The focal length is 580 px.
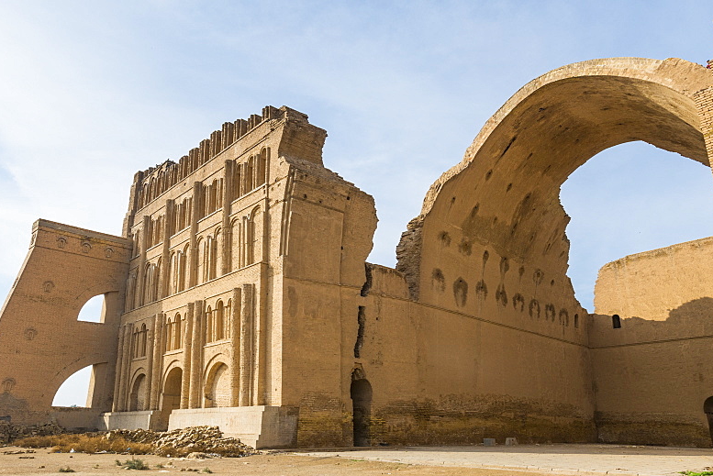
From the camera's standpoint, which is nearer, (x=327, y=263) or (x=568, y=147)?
(x=327, y=263)

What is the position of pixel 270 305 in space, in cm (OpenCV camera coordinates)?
(-262, 206, 1736)

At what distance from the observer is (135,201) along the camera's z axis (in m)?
29.9

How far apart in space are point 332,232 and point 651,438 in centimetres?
1734

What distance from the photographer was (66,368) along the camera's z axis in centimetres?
2507

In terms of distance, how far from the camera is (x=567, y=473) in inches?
346

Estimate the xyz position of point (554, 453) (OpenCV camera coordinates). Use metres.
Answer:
(4.98, 5.43, 14.40)

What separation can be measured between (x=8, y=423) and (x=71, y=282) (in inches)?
260

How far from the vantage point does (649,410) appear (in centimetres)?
2521

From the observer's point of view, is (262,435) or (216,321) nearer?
(262,435)

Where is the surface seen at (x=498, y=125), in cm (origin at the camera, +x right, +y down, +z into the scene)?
(469, -372, 1935)

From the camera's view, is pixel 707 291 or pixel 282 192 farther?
pixel 707 291

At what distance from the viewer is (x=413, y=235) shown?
68.8ft

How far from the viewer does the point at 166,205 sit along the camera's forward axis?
1006 inches

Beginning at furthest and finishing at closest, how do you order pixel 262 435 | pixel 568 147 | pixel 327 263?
pixel 568 147 → pixel 327 263 → pixel 262 435

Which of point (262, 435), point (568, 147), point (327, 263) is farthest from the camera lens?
point (568, 147)

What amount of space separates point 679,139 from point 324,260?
1076cm

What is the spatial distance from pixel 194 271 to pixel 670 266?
20515mm

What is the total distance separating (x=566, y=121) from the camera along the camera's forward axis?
19785mm

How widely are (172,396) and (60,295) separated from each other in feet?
27.1

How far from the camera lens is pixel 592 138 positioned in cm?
2110

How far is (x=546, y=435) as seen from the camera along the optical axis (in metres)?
23.9

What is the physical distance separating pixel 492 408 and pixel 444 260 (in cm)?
597
